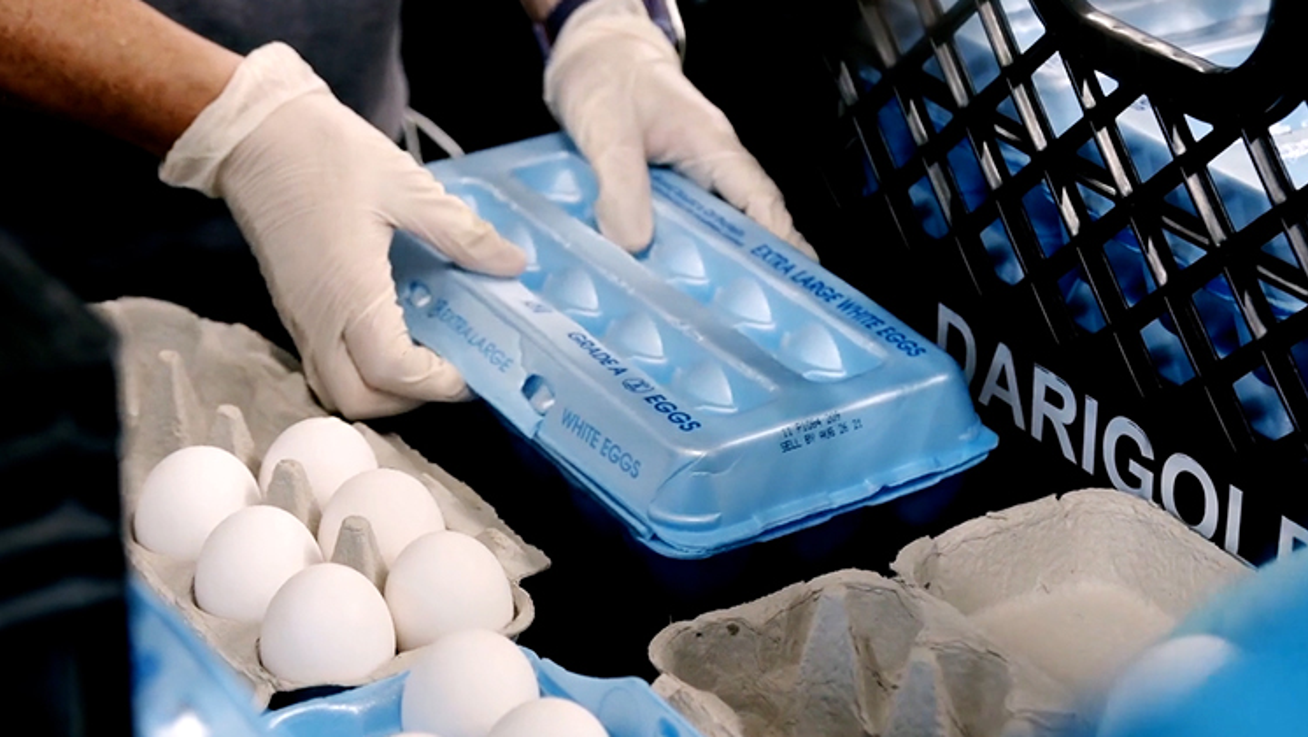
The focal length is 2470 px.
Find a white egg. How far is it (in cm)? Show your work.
Position in the image: (327, 627)
Endpoints: (260, 641), (390, 615)
Span in the image = sqrt((390 - 260)^2 + (641 - 615)^2) = 133 px
Actual span: about 4.8 cm
Distance = focal length * actual span / span in the image = 2470 * 4.8 / 133 = 89.1 cm
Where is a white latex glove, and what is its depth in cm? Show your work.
Position in the image: (332, 227)
Endpoints: (235, 72), (437, 400)
Span in the image = sqrt((437 - 235)^2 + (400 - 72)^2) = 385 px
Actual span: about 16.9 cm
Distance = focal length * actual span / span in the image = 2470 * 16.9 / 385 = 108.4 cm
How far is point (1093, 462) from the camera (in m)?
0.97
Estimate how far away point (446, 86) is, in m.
1.36
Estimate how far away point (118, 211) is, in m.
1.22
